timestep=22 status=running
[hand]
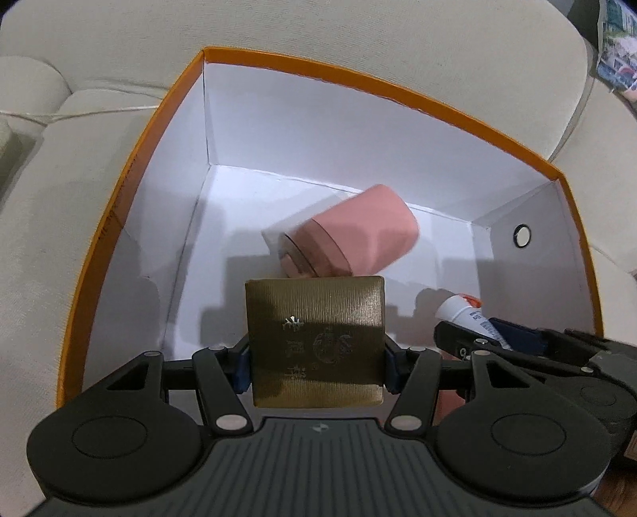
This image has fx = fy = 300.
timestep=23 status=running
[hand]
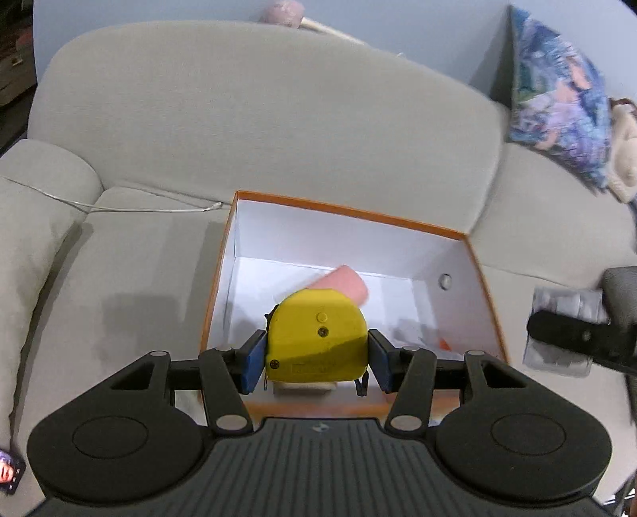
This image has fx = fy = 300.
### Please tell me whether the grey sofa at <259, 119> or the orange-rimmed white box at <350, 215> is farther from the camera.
The grey sofa

